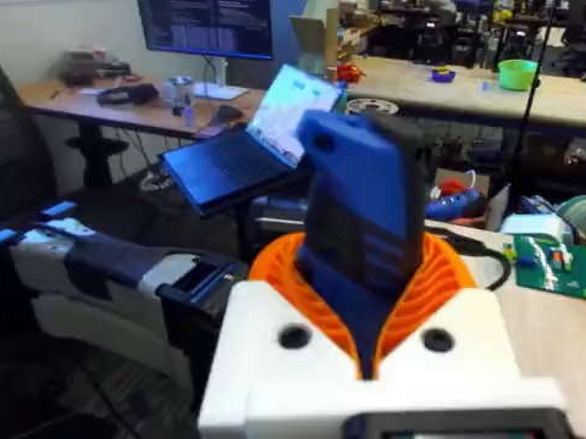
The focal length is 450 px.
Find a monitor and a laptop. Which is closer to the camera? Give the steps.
Monitor: at (215, 28), depth ≈ 188.8 cm
Laptop: at (222, 166), depth ≈ 108.7 cm
Compare the depths: 108.7 < 188.8
Closer to the camera: laptop
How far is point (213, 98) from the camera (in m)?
1.924
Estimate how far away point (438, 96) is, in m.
2.461
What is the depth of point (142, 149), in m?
2.924
